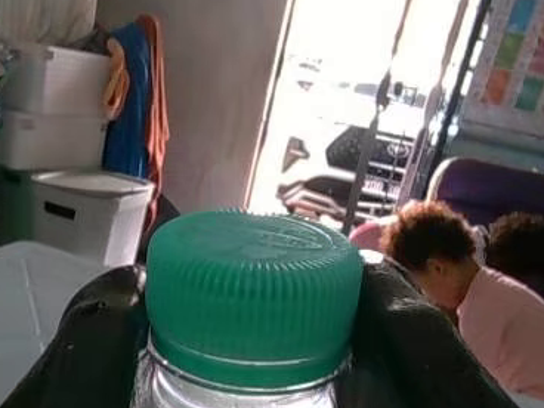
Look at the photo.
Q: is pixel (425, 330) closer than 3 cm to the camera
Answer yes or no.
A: no
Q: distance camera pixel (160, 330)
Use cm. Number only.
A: 7.9
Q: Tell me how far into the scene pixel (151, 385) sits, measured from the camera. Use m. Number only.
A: 0.080
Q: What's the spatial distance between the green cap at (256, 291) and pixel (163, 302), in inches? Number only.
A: 0.5
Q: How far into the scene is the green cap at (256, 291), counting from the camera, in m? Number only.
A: 0.074
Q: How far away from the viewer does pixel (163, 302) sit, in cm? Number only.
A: 7.8
